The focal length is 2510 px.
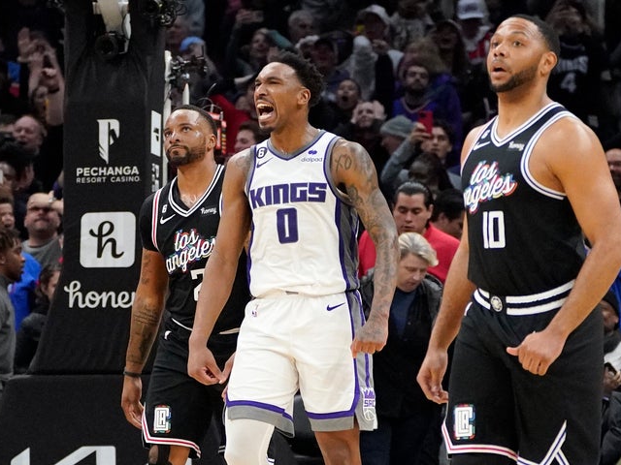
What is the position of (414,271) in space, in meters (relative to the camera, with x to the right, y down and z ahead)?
(0.67, 0.25, 16.23)

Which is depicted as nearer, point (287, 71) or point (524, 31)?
point (524, 31)

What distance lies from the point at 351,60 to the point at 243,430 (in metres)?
16.5

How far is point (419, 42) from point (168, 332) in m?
12.7

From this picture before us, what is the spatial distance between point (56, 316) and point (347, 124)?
9.06m

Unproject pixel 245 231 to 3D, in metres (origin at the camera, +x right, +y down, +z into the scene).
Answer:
(-0.30, -0.01, 11.62)

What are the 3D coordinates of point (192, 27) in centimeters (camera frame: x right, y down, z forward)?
(-141, -246, 3016)

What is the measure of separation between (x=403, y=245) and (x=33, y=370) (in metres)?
2.54

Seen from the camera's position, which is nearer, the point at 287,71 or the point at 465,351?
the point at 465,351

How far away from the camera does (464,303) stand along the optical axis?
32.3 ft

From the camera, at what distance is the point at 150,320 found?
14.0 metres

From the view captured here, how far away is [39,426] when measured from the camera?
53.0ft

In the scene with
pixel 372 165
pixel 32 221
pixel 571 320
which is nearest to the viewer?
pixel 571 320

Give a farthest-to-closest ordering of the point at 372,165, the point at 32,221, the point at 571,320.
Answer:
1. the point at 32,221
2. the point at 372,165
3. the point at 571,320

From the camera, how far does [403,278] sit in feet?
53.4

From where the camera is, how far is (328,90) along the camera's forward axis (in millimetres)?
26531

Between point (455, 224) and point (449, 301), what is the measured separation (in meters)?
9.71

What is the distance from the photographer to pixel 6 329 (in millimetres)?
18728

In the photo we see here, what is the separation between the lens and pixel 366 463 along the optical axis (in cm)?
1571

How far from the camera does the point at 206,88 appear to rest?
26.3 m

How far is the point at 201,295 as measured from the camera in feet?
37.4

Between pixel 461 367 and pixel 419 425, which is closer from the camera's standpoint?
pixel 461 367

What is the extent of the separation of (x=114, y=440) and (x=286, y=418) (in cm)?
524
